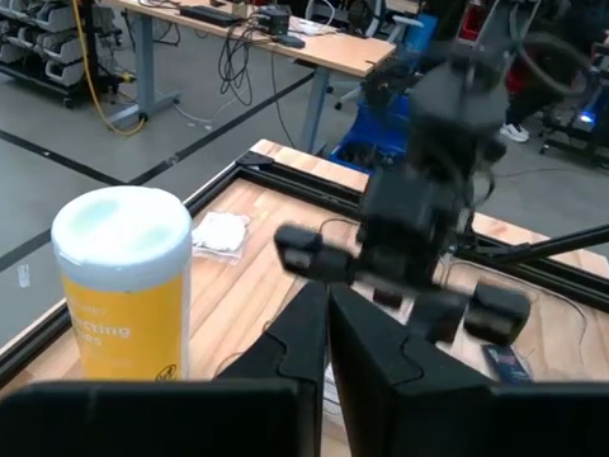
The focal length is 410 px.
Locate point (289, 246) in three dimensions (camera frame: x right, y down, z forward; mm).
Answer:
(-12, 14, 321)

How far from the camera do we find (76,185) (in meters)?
2.081

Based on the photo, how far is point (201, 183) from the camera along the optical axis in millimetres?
2324

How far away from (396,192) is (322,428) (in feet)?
0.943

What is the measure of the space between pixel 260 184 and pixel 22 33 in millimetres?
2711

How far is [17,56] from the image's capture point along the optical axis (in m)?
2.702

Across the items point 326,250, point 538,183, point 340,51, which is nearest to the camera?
point 326,250

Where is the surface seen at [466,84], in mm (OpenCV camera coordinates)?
(112, -100, 288)

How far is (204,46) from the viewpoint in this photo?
4311 mm

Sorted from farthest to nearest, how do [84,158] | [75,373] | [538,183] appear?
[538,183]
[84,158]
[75,373]

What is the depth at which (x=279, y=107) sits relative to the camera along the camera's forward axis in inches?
134.02

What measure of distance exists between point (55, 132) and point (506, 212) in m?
2.898

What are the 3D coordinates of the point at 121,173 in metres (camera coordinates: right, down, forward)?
(-1.023, -0.308, 2.248)

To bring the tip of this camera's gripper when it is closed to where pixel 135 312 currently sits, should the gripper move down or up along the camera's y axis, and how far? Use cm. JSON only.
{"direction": "down", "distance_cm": 4.7}

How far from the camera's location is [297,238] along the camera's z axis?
316 millimetres

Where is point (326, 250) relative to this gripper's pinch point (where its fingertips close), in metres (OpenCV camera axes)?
(0.011, -0.003, 0.208)

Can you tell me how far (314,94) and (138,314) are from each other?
223.2cm

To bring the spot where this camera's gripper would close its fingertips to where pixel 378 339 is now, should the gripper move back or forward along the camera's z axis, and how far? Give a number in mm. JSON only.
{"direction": "back", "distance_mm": 36}

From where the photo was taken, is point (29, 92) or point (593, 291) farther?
point (29, 92)

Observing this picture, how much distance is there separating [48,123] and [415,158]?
284.6 cm

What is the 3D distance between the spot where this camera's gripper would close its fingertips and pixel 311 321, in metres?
0.029

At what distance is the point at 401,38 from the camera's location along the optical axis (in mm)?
3434

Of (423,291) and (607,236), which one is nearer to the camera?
(423,291)

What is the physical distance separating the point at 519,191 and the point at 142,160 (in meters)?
2.576

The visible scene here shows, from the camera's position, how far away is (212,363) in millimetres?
477

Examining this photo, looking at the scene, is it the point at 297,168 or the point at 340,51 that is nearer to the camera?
the point at 297,168

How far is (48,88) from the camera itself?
104.07 inches
